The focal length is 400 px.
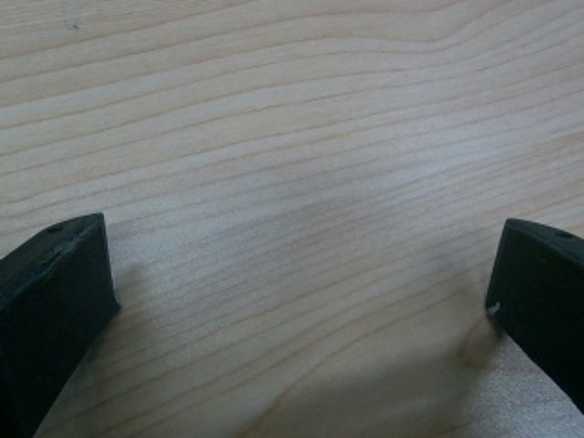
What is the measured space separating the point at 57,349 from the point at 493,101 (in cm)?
13.5

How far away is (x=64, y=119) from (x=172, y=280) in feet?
0.204

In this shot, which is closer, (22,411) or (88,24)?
(22,411)

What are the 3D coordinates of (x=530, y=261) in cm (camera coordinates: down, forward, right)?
(0.8, 7.9, 4.5)

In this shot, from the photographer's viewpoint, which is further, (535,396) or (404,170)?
(404,170)

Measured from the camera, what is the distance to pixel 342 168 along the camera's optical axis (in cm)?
11.4

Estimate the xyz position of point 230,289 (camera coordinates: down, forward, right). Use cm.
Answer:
(1.7, 9.7, -1.5)

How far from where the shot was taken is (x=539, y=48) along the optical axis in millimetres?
140

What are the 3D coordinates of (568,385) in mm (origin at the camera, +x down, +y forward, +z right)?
(30, 74, 49)

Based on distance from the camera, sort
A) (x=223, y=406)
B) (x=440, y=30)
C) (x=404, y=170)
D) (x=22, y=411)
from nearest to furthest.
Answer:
(x=22, y=411) → (x=223, y=406) → (x=404, y=170) → (x=440, y=30)

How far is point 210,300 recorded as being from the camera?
9.6cm

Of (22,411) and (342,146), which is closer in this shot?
(22,411)

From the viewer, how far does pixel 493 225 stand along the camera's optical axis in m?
0.110

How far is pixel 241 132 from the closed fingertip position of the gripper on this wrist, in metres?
0.037

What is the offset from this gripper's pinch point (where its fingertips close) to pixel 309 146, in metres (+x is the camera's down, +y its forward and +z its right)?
(-0.029, 0.003, 0.004)

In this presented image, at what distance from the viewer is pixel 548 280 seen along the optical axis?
0.245 feet

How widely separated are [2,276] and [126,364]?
3.9cm

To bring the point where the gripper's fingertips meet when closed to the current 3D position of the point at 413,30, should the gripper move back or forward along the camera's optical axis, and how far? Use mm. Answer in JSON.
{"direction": "forward", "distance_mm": 26}

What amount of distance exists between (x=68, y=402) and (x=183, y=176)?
6.2 cm

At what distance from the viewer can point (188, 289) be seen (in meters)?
0.097

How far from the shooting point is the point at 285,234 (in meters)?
0.105

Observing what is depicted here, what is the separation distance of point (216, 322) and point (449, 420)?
0.057 m

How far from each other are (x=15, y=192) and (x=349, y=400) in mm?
102

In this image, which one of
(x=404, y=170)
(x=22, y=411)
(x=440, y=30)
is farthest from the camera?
(x=440, y=30)

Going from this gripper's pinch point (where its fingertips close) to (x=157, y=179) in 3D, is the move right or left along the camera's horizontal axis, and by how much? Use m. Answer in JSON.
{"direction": "left", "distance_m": 0.039}

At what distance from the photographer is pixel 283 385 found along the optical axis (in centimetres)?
8.9

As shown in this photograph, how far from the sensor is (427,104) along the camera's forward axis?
0.126m
